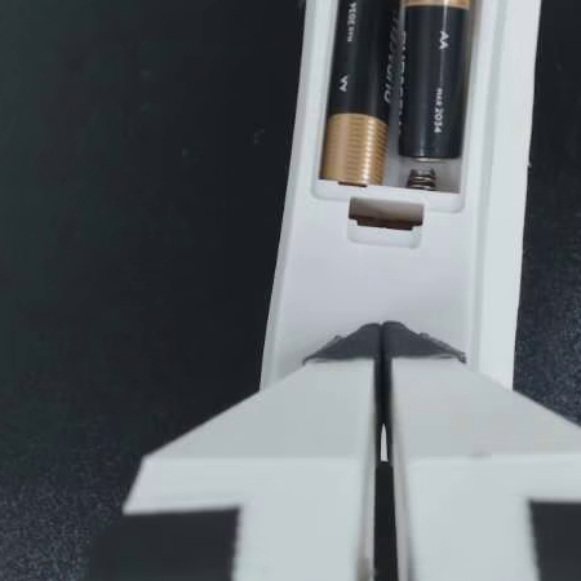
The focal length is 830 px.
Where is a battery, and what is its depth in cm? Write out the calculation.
Location: (360, 91)
Edges: (329, 88), (392, 94)
Size in the image = sqrt((392 - 329)^2 + (94 - 88)^2) = 63 px
Real size ≈ 1.5 cm
Depth = focal length * real size / size in the image = 830 * 1.5 / 63 = 19.8 cm
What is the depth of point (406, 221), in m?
0.182
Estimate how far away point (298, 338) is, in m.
0.158
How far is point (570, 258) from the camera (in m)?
0.205
